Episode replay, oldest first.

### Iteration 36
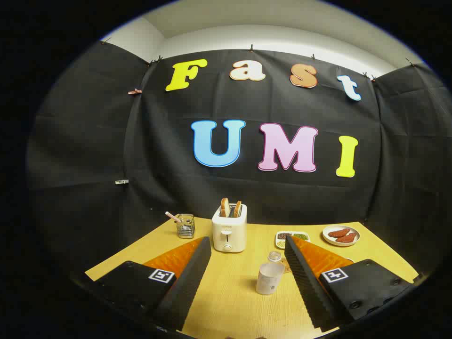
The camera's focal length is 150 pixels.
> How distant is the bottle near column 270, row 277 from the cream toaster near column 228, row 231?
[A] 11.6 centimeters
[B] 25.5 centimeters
B

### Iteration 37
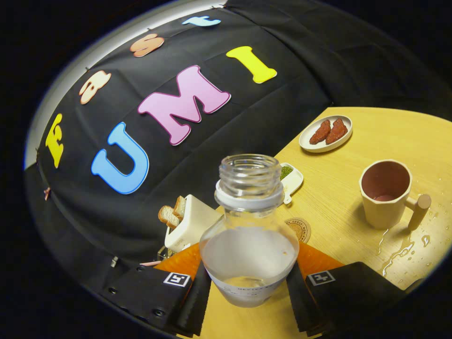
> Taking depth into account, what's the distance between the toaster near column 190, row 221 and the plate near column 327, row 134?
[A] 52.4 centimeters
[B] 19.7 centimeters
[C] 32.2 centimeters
A
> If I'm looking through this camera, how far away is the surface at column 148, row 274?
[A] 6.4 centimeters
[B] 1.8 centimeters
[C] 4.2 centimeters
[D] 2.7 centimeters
A
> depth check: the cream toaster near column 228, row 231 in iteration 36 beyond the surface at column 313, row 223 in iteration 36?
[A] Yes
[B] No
B
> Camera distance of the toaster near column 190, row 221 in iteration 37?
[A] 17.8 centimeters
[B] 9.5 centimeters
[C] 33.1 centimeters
C

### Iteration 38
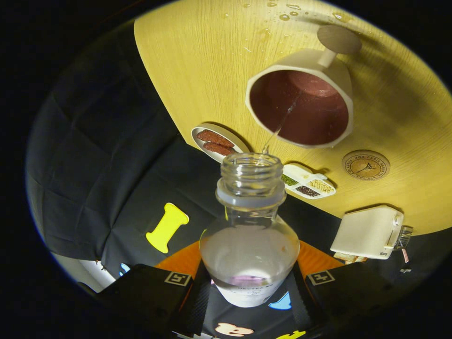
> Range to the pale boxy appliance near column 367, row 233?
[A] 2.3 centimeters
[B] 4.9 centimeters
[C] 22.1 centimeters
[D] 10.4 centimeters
C

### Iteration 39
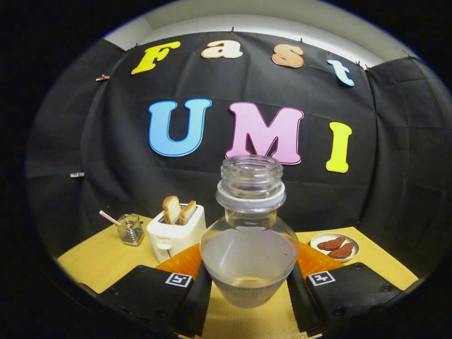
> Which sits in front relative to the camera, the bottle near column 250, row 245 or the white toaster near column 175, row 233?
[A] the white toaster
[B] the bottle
B
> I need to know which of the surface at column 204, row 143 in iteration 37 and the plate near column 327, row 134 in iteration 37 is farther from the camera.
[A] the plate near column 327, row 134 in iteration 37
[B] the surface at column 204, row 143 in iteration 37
B
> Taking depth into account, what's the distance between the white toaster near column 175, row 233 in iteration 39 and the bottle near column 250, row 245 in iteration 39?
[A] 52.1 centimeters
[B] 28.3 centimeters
B
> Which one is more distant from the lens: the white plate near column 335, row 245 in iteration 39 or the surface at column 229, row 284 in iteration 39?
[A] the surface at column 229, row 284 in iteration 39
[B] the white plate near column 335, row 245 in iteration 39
B
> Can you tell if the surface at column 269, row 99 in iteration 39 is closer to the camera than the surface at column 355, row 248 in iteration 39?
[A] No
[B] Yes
A
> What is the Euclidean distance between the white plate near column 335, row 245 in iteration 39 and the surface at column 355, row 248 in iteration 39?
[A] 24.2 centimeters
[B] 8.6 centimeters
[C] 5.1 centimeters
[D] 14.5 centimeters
B
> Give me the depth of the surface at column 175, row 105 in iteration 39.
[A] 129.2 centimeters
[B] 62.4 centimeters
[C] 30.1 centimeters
B
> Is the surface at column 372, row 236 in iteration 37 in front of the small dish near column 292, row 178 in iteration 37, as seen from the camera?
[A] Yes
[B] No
A
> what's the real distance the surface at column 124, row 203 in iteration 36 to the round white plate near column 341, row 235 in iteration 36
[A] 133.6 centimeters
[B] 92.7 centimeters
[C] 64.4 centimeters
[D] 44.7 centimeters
A
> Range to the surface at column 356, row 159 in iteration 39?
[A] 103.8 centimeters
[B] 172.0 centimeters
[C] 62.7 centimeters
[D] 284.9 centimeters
C
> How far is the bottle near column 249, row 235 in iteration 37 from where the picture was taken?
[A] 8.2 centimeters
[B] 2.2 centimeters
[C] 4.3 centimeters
A
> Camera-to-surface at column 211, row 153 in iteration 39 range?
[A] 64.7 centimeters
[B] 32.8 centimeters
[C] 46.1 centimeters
A
